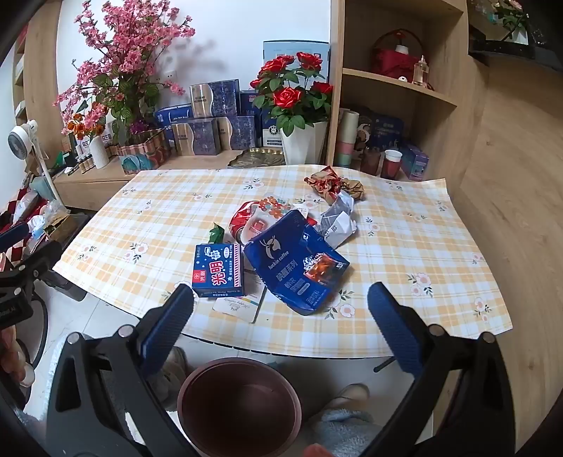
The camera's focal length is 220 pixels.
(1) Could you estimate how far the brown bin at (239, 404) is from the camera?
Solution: 0.420 m
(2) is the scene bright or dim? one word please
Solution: bright
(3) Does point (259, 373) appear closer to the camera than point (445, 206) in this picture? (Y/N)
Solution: Y
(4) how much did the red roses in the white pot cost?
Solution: can't tell from the photo
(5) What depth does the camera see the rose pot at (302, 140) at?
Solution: 0.664 m
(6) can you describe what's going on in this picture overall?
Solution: a table with a checked, floral cloth has some blue packages and crumpled wrappers on it, and a dark round bin sits on the floor in front. behind it are shelves and a counter with flowers, stacked blue boxes and a few other items. black gripper parts show along the bottom and left edges.
